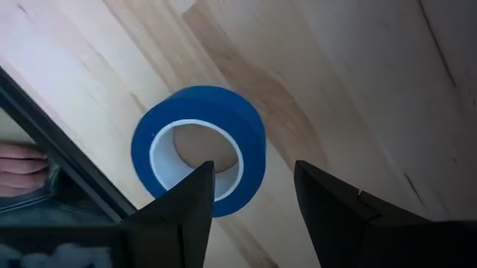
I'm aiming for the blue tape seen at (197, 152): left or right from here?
left

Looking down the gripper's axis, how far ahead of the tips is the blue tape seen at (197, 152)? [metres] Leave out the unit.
0.023

